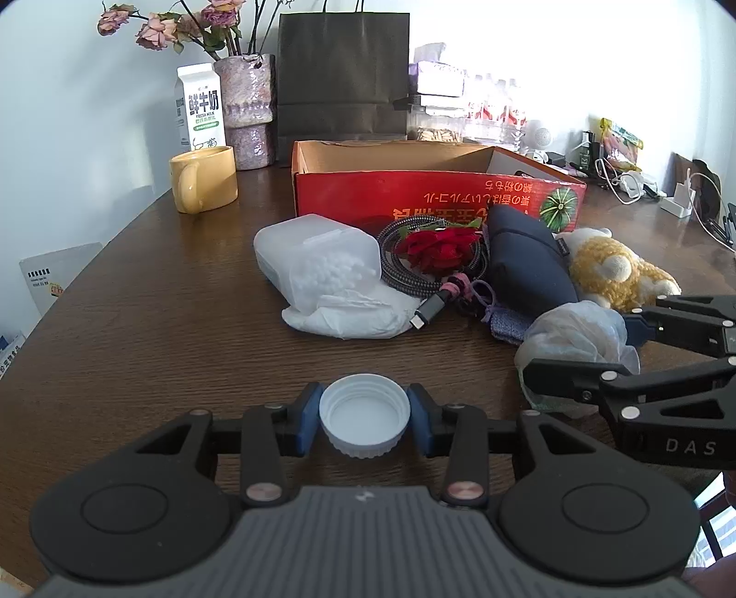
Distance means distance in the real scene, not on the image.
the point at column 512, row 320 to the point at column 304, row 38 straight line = 25.0 inches
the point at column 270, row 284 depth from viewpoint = 10.5 inches
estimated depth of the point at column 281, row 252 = 8.7 inches
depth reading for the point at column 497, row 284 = 8.5 inches
